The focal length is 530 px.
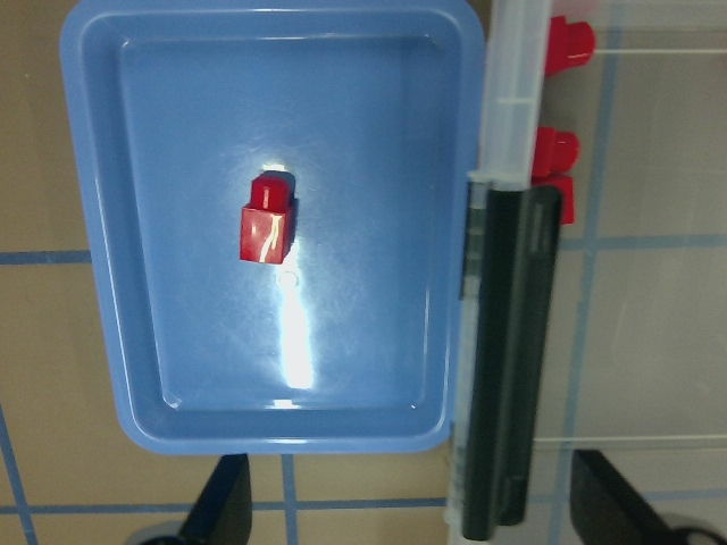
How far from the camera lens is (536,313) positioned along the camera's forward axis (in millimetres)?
223

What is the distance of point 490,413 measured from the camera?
23.3cm

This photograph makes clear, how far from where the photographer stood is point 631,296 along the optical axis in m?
0.403

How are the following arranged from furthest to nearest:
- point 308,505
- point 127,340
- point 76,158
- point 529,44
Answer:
1. point 308,505
2. point 127,340
3. point 76,158
4. point 529,44

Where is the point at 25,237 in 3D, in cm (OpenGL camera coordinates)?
(-25.0, 2.7, -38.5)

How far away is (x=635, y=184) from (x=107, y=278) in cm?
37.8

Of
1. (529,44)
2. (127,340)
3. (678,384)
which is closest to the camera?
(529,44)

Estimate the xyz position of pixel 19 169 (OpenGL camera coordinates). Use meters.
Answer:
(-0.244, 0.074, -0.370)

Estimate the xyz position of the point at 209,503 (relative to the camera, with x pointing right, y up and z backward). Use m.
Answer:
(-0.035, -0.052, -0.119)

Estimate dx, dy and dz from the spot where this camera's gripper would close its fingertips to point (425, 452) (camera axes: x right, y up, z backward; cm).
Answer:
(3.7, -9.3, -28.6)

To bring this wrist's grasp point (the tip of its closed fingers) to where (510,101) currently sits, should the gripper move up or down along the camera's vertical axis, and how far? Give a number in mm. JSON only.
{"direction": "up", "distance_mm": 124}

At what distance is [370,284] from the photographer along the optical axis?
39.7cm

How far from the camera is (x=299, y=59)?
34.9cm

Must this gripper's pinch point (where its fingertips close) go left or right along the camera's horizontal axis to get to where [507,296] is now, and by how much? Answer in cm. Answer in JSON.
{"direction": "right", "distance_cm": 4.5}

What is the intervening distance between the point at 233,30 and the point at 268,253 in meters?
0.146

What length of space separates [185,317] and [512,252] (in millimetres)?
280

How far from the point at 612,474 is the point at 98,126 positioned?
0.347m

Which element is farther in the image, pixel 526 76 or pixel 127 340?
pixel 127 340

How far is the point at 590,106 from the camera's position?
1.182 feet

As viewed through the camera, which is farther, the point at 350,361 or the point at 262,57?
the point at 350,361

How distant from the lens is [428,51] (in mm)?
347

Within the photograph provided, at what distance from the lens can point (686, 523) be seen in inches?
18.50

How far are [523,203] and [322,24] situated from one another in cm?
20.5

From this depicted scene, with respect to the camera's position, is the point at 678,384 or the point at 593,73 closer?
the point at 593,73

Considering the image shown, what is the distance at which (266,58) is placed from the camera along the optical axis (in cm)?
34.8

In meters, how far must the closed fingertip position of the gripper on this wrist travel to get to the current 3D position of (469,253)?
0.097

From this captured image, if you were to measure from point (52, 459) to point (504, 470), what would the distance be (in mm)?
392
